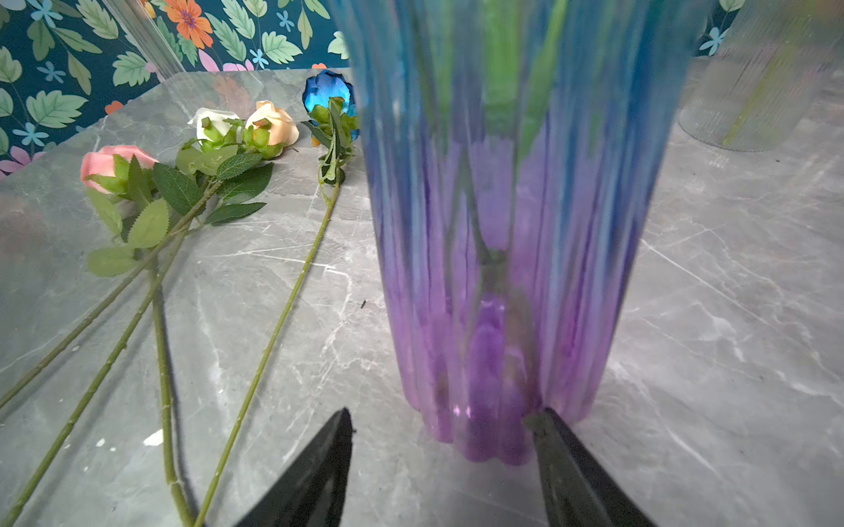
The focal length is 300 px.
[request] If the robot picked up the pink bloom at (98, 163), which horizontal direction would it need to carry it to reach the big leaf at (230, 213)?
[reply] right
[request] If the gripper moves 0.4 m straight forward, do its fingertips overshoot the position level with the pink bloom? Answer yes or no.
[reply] yes
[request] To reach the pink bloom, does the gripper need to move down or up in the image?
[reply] up
